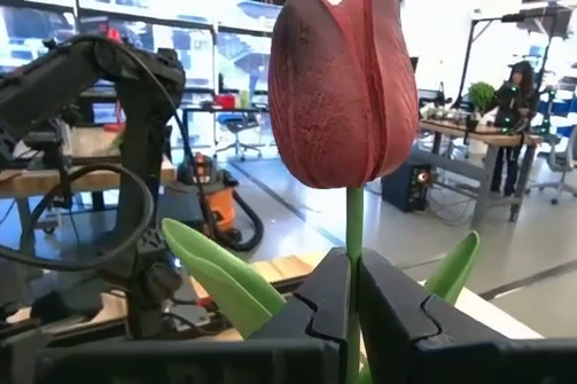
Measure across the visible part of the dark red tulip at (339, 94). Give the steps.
Actual size ≈ 3.9 cm
Opposite edges: (268, 94), (418, 94)
Size in the image = 418 - 268 = 150 px
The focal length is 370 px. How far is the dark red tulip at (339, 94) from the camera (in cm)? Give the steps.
Distance from the camera = focal length · actual size / size in the image = 370 · 3.9 / 150 = 9.6 cm
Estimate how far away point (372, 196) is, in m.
3.873
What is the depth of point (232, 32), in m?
4.446
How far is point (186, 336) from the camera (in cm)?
56.1
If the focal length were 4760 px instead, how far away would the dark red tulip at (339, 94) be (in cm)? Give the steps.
Distance from the camera = focal length · actual size / size in the image = 4760 · 3.9 / 150 = 123.8 cm
